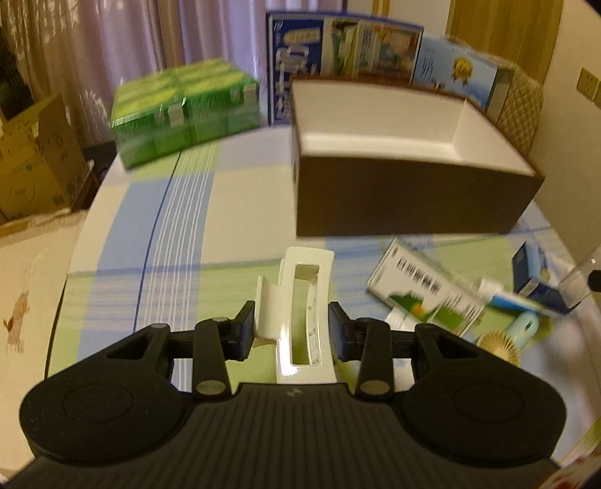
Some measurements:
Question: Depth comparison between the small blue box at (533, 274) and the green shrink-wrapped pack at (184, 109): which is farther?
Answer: The green shrink-wrapped pack is further away.

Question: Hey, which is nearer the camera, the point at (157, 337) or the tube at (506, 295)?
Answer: The point at (157, 337) is closer.

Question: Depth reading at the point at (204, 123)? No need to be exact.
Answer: The depth is 0.43 m.

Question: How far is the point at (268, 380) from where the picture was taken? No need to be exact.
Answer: Somewhere near 0.23 m.

